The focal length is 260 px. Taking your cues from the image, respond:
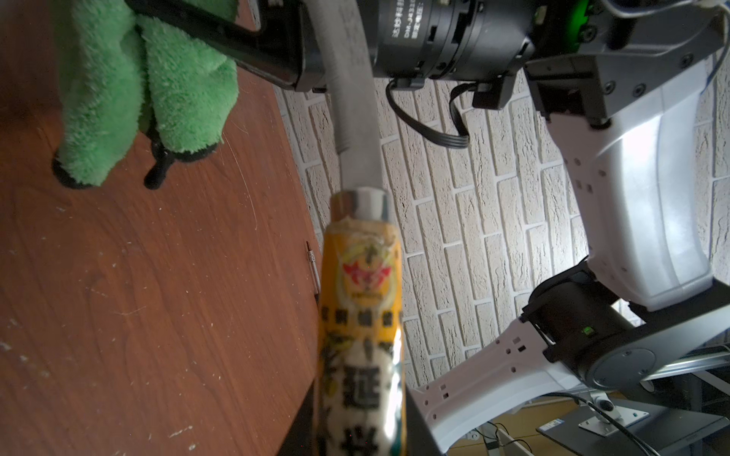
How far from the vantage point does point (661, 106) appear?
157 millimetres

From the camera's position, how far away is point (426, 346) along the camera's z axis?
664 millimetres

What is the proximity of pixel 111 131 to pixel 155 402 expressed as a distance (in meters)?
0.150

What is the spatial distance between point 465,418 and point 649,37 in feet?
1.076

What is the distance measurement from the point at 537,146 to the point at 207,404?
0.671 metres

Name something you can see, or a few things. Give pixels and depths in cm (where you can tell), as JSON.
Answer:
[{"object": "sickle handle", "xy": [362, 414], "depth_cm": 5.2}, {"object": "yellow label", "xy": [364, 300]}, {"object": "black motor housing", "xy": [434, 39], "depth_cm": 13.2}]

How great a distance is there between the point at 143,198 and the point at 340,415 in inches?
8.19

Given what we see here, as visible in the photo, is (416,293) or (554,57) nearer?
(554,57)

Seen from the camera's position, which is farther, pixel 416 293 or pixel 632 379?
pixel 416 293

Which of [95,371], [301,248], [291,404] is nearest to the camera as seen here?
[95,371]

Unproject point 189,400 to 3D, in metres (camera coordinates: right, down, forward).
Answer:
(-0.121, 0.110, 0.183)

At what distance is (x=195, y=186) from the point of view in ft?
0.786

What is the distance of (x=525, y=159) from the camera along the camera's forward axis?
0.548 meters

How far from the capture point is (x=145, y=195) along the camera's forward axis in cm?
18.6

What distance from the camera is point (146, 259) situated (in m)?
0.175

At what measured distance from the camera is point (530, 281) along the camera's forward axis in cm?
60.5

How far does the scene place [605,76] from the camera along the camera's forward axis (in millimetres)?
142

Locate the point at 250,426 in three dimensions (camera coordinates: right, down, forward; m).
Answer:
(-0.101, 0.166, 0.237)
